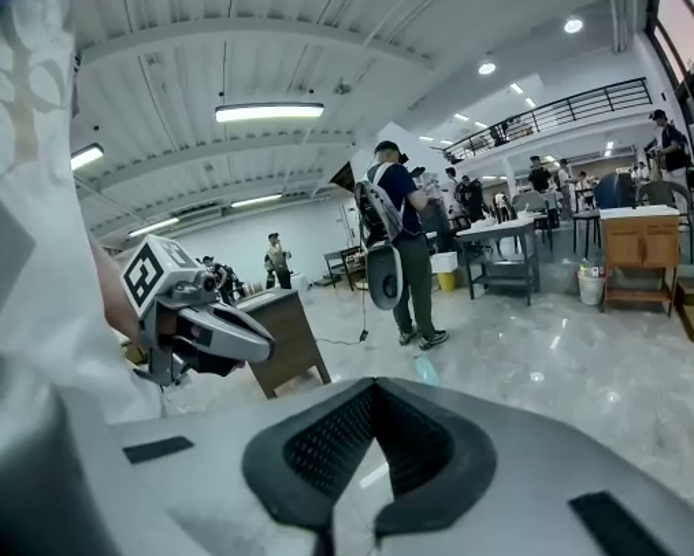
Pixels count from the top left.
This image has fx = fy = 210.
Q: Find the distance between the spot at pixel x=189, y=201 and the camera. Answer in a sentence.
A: The camera depth at the spot at pixel x=189, y=201 is 3.77 m.
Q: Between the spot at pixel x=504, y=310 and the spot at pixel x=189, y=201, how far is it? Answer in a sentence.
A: A straight line from the spot at pixel x=189, y=201 to the spot at pixel x=504, y=310 would be 5.59 m long.
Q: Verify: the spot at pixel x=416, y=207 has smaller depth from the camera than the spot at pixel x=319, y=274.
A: Yes
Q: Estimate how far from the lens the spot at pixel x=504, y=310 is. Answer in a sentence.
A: From the viewpoint of this photo, the spot at pixel x=504, y=310 is 1.60 m away.
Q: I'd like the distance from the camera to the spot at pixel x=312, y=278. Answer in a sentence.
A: The spot at pixel x=312, y=278 has a depth from the camera of 5.64 m.
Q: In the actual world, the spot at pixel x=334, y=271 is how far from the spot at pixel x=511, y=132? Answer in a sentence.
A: The real-world distance between the spot at pixel x=334, y=271 and the spot at pixel x=511, y=132 is approximately 6.95 m.
